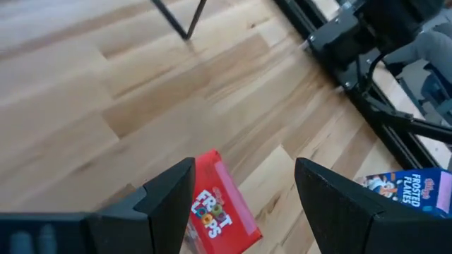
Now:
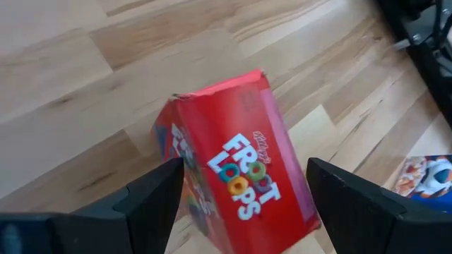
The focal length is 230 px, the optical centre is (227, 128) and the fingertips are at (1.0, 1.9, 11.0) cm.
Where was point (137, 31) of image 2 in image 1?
[135, 107]
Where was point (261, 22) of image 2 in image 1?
[229, 87]
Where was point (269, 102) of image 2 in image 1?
[221, 168]
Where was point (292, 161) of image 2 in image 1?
[240, 201]
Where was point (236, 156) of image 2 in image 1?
[204, 203]
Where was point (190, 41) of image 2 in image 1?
[175, 109]
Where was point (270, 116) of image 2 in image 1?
[221, 177]
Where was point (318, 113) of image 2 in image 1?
[279, 151]
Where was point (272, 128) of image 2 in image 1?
[224, 184]
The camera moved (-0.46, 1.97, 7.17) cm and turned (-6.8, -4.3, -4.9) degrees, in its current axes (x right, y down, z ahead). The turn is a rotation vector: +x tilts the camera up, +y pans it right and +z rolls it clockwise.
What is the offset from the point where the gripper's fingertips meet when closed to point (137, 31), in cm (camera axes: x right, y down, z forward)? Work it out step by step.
In image 1: (135, 107)
Lens distortion: small
Without the rotation = (135, 107) rotated by (6.8, 4.3, 4.9) degrees = (156, 73)
Disparity in y = 73 - 31 = 42 px
Pixels from centre = 73 - 128 = -55 px
Depth = (focal length * move down - pixels from centre * move ahead) / disparity = (230 * 1.97 - (-55) * 7.17) / 42 = (453.1 - (-394.35)) / 42 = 847.45 / 42 = 20.2 cm
Right of the camera ~ -8.0 cm
Down from the camera ~ -8.7 cm
Offset = (right, down, depth) - fingertips = (-8.0, -8.7, 20.2) - (1.0, 1.9, 11.0) = (-9.0, -10.6, 9.2) cm
Between the fingers? no
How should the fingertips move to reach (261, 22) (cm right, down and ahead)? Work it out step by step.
In image 1: (229, 87)
Lens distortion: small
Without the rotation = (229, 87) rotated by (6.8, 4.3, 4.9) degrees = (251, 59)
Disparity in y = 59 - 22 = 37 px
Pixels from centre = 59 - 128 = -69 px
Depth = (focal length * move down - pixels from centre * move ahead) / disparity = (230 * 1.97 - (-69) * 7.17) / 37 = (453.1 - (-494.73)) / 37 = 947.83 / 37 = 25.6 cm
Right of the camera = (x - centre x) * depth / focal length = (261 - 227) * 25.6 / 230 = 3.8 cm
Down from the camera = (y - centre y) * depth / focal length = (22 - 128) * 25.6 / 230 = -11.8 cm
Offset = (right, down, depth) - fingertips = (3.8, -11.8, 25.6) - (1.0, 1.9, 11.0) = (2.8, -13.7, 14.6) cm
Between the fingers? no
